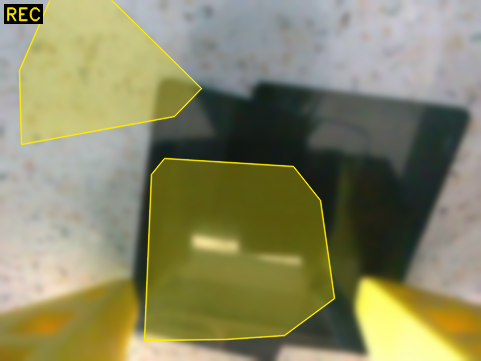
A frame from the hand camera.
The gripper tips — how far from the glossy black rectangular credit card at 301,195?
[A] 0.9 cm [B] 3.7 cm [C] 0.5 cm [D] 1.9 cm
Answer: [B] 3.7 cm
